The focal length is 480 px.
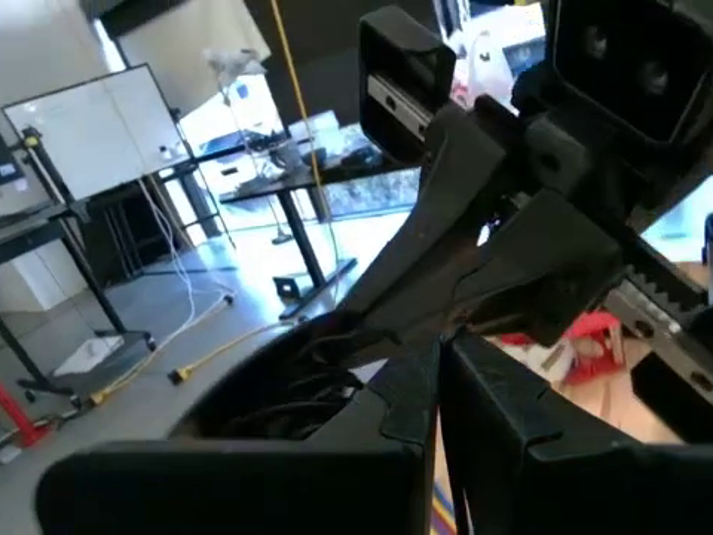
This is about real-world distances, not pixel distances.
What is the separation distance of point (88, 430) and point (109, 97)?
257.0 cm

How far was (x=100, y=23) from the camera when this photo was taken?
156.86 inches

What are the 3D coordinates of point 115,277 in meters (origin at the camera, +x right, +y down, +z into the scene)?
(-2.010, 0.082, 4.133)

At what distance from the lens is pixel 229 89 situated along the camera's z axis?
3.779 meters

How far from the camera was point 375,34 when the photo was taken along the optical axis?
180 millimetres

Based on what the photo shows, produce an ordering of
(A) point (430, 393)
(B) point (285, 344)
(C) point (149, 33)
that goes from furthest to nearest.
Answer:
(C) point (149, 33), (B) point (285, 344), (A) point (430, 393)

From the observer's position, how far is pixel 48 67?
3736 mm

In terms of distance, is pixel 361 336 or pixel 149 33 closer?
pixel 361 336

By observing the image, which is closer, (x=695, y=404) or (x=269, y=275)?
(x=695, y=404)

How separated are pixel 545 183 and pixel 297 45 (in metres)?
3.684

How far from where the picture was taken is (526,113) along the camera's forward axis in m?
0.155

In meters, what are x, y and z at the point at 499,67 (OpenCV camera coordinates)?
(0.556, -0.773, 1.825)

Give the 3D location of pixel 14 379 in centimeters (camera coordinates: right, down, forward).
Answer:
(-200.0, 65.9, 291.5)

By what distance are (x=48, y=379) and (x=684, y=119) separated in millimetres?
3290

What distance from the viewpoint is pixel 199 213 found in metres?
4.472

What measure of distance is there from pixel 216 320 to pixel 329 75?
187.4 cm

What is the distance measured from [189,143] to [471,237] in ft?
14.298

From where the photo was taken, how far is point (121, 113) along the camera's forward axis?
12.590ft

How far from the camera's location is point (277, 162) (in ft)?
8.598

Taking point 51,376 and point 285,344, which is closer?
point 285,344

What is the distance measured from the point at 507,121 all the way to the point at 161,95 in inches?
172.22

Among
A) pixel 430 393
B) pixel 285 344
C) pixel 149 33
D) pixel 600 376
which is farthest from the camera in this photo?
pixel 149 33

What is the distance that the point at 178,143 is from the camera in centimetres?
415.3
